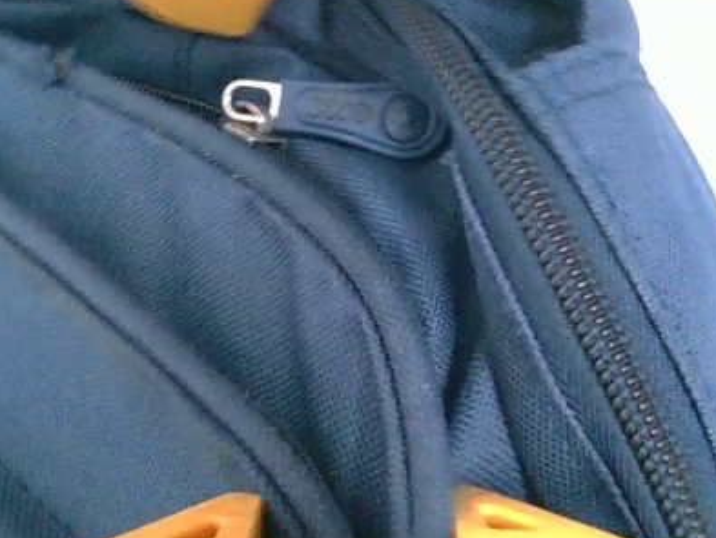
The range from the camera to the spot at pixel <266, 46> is 12.1 cm.
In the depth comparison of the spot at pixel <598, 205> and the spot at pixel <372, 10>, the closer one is the spot at pixel <598, 205>.
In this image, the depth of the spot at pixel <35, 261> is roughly 11.4 cm.
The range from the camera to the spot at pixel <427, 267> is 10.5 cm.
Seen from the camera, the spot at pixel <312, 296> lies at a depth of 10.2 cm.
